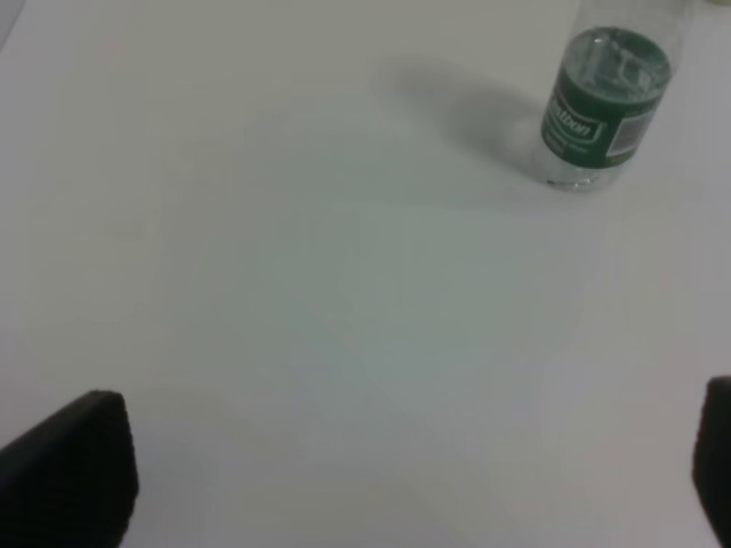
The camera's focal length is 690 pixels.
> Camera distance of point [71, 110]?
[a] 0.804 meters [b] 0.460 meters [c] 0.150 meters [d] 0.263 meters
[b] 0.460 meters
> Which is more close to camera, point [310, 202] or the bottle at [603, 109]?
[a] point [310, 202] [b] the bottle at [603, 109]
[b] the bottle at [603, 109]
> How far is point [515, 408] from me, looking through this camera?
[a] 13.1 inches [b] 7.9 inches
[a] 13.1 inches
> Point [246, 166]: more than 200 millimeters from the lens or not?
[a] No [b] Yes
[b] Yes
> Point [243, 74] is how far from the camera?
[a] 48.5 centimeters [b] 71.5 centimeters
[a] 48.5 centimeters
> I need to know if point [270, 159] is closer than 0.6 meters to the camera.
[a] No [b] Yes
[b] Yes
